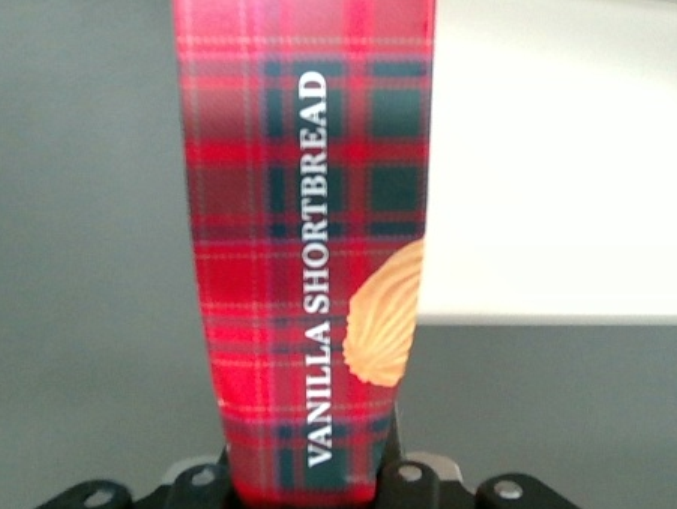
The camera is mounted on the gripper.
Tell me which of the tray near x=595, y=155 and the box near x=302, y=168 is more distant from the lens. Use a full sentence.
Answer: In this photo, of the tray near x=595, y=155 and the box near x=302, y=168, the more distant one is the tray.
Does point x=358, y=308 lie beyond 40 mm of the camera?
Answer: yes
Which one is closer up, point x=209, y=74 or point x=473, y=379? Use a full sentence.
Answer: Of point x=209, y=74 and point x=473, y=379, the shallower in depth is point x=209, y=74.
camera distance: point x=33, y=289 less than point x=560, y=344?
Answer: yes
what's the real distance the box near x=302, y=168 to the tray near x=595, y=155
Answer in mm. Use a full sentence.
Answer: A straight line from the box near x=302, y=168 to the tray near x=595, y=155 would be 441 mm long.
Which is farther away in this picture, point x=99, y=153 or point x=237, y=59? Use a full sentence.
Answer: Comparing how far point x=99, y=153 and point x=237, y=59 are from the camera, the farther is point x=99, y=153.
